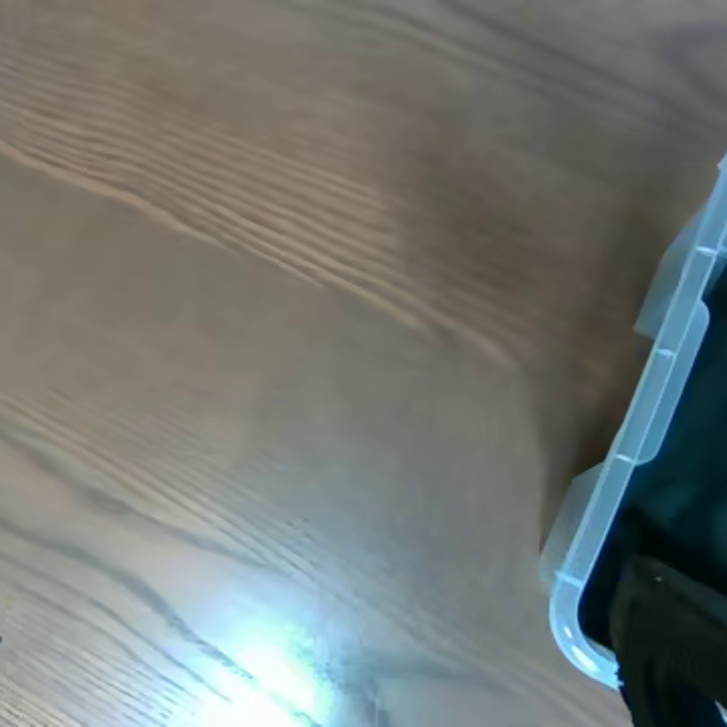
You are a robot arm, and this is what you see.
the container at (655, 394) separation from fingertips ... 257 mm
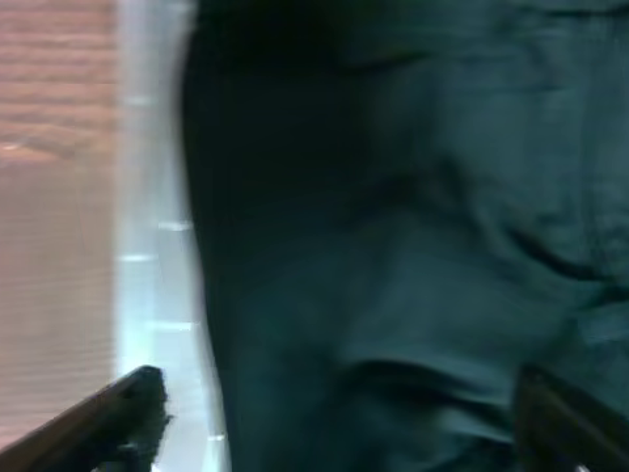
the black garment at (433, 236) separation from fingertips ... 188 mm
